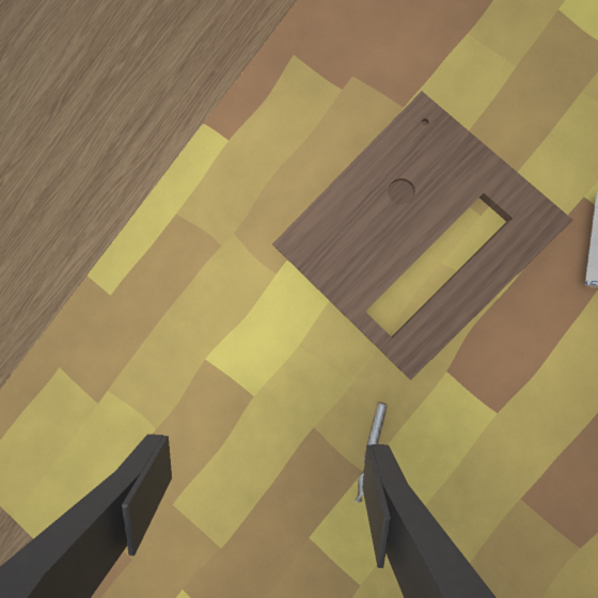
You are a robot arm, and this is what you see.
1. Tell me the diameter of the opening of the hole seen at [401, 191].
1.7 centimeters
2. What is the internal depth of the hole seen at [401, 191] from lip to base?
0.4 centimeters
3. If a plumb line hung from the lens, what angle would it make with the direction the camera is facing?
7°
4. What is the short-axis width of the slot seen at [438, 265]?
2.4 centimeters
